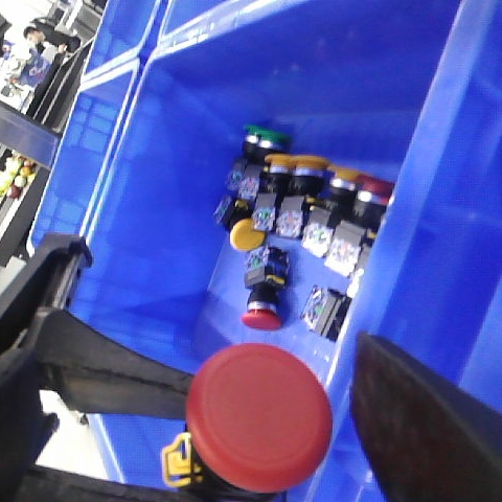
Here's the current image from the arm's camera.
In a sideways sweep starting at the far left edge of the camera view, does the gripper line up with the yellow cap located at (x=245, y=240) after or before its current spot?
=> after
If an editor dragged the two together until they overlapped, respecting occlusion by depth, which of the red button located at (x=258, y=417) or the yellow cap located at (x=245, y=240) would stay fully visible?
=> the red button
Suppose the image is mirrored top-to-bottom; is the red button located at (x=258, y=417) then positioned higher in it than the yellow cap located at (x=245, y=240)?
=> yes
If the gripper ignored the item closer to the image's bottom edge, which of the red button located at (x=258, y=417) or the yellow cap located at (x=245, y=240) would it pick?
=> the yellow cap
